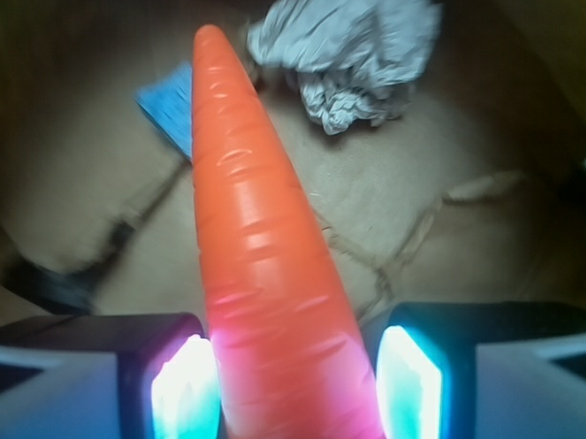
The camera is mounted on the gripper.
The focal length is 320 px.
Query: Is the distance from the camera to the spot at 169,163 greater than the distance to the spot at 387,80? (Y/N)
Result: Y.
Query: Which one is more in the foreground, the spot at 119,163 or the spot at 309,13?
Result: The spot at 309,13.
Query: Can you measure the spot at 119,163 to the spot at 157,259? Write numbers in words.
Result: Five centimetres.
